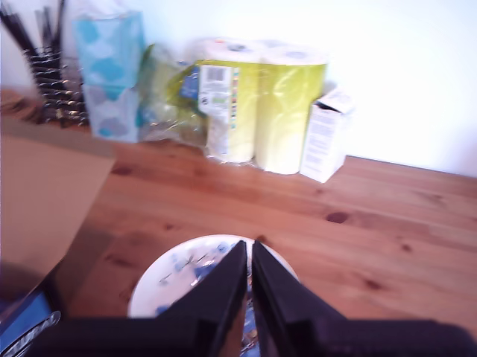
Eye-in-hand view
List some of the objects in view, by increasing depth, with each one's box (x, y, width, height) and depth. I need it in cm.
cardboard box: [0, 115, 114, 186], 38.5 cm
white blue plate: [128, 234, 169, 123], 43.3 cm
small white box: [300, 89, 53, 94], 61.5 cm
light blue patterned carton: [73, 12, 72, 75], 63.4 cm
light blue patterned carton: [83, 84, 61, 59], 70.8 cm
clear plastic bag: [139, 45, 67, 103], 71.6 cm
black wire pen holder: [23, 48, 66, 79], 77.3 cm

